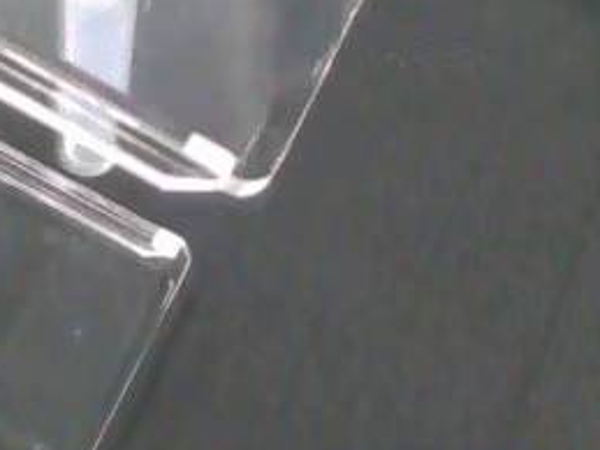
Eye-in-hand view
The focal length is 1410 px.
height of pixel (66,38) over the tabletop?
18.4 centimetres
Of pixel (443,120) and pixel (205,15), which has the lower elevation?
Pixel (443,120)
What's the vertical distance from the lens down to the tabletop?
35.1 centimetres
